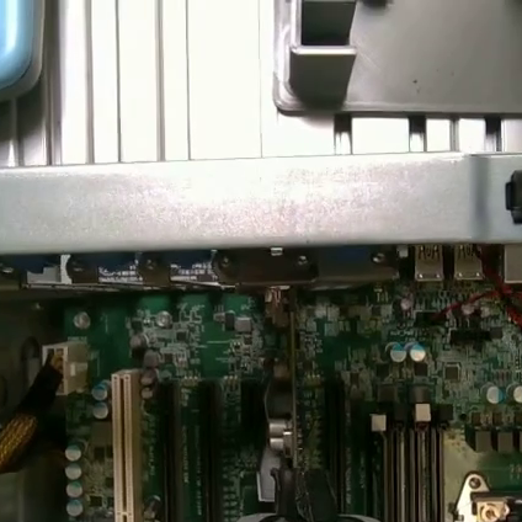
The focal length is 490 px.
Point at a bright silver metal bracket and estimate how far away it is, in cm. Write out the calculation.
Position in the image: (389, 197)
Edges: (263, 159), (265, 245)
Size in pixels = sqrt((265 - 263)^2 + (245 - 159)^2) = 86 px
Physical size ≈ 1.6 cm
Depth = focal length * physical size / size in pixels = 490 * 1.6 / 86 = 9.1 cm
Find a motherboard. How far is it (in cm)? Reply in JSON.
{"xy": [405, 387], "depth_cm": 23.7}
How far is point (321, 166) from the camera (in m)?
0.09
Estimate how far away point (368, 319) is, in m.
0.24
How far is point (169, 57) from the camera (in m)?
0.26
